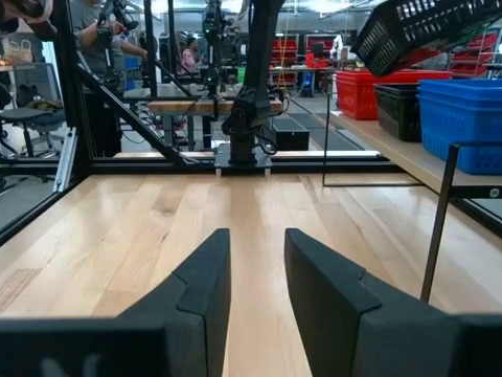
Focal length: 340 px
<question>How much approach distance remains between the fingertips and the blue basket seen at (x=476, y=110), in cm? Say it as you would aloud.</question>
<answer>nineteen centimetres</answer>
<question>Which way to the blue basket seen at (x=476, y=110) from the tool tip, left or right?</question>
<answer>right</answer>
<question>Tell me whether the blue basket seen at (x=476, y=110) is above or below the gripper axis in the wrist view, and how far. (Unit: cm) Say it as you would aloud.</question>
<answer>two centimetres up</answer>
